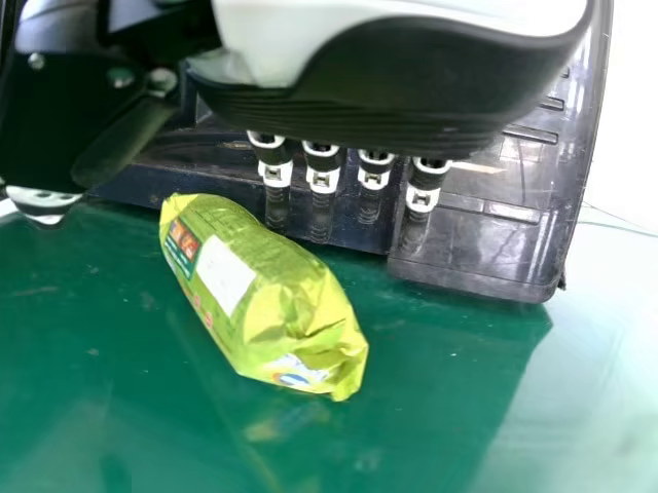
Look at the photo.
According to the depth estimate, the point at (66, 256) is 22 cm from the camera.
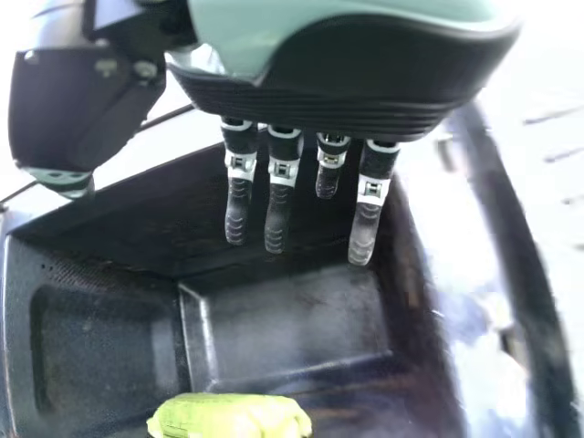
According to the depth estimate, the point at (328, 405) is 31 cm from the camera.
